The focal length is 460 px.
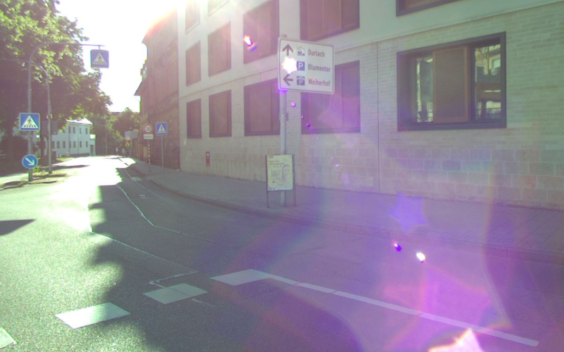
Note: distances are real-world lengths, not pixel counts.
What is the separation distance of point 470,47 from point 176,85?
23.7m

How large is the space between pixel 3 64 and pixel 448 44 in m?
27.3

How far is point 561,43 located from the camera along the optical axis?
8.70 m

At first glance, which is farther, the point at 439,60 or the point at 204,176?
the point at 204,176

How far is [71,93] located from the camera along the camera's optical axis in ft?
161

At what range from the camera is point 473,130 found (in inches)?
408

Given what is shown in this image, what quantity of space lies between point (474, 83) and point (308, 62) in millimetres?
4073

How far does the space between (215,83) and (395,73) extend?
40.9 feet

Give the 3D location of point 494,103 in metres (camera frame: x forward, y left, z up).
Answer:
(14.40, -6.92, 2.29)

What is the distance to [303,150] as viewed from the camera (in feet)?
51.8

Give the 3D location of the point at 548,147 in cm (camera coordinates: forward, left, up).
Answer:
(905, -547, 55)

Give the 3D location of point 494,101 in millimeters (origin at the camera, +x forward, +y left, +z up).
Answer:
(14426, -6923, 2342)

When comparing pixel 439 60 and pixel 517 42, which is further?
pixel 439 60

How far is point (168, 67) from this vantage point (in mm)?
33047

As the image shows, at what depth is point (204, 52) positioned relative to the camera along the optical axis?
2401 centimetres

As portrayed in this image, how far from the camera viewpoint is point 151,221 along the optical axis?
1080cm

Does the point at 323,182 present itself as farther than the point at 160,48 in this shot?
No

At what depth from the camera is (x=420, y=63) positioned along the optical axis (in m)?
13.2

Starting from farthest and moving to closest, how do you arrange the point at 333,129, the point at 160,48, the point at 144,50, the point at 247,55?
1. the point at 144,50
2. the point at 160,48
3. the point at 247,55
4. the point at 333,129

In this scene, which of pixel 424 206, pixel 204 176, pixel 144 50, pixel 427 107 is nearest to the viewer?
pixel 424 206

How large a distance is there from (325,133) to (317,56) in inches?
148

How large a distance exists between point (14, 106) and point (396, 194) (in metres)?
44.9

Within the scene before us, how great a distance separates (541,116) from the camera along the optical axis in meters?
9.12
